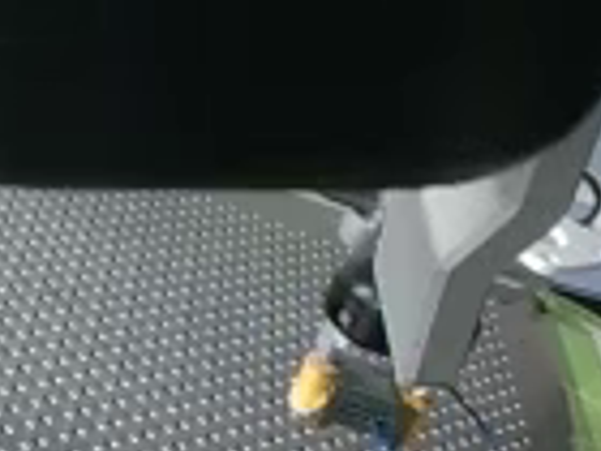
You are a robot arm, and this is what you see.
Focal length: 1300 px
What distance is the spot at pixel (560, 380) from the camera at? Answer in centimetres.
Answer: 102.1 centimetres
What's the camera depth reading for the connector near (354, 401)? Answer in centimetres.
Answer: 65.7 centimetres
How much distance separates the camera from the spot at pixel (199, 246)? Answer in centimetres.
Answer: 96.2 centimetres
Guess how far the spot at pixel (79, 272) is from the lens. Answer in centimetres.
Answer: 86.4 centimetres
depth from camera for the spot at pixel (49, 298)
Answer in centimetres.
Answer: 82.3 centimetres
